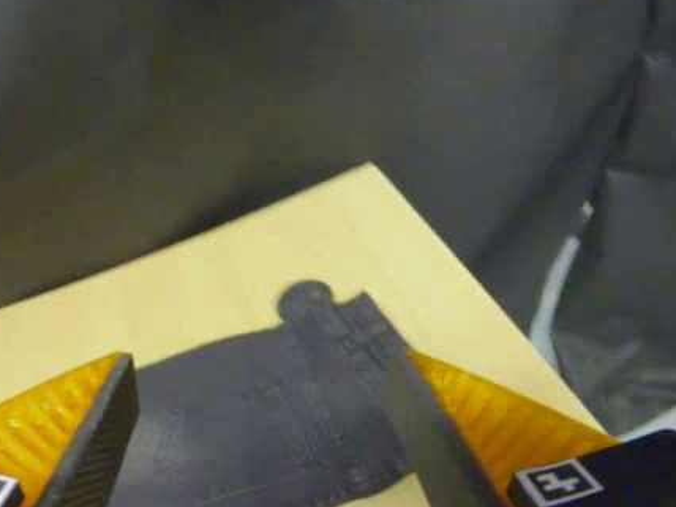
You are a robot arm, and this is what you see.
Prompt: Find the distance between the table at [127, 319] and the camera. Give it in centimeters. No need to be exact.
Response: 44 centimeters

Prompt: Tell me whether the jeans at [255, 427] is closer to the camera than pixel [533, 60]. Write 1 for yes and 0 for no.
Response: 1

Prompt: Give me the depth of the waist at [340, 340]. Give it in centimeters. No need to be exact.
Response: 39 centimeters

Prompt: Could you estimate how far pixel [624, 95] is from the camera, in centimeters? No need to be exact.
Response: 56 centimeters

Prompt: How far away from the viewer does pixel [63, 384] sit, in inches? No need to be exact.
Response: 5 inches

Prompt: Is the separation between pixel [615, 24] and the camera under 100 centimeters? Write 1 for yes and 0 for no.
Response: 1

